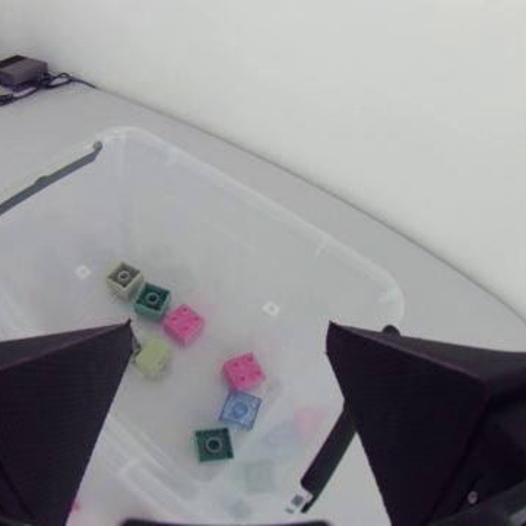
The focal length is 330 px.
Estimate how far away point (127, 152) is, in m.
0.29
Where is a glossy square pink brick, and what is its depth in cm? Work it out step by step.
Pixel: (244, 374)
Endpoints: (228, 380), (260, 364)
Span in pixels = sqrt((260 - 228)**2 + (380 - 364)**2) = 36 px
Actual span ~ 3.4 cm
Distance from the camera = focal length * actual span / span in pixels = 330 * 3.4 / 36 = 31.2 cm
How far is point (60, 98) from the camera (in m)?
0.69
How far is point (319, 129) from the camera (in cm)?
51.0
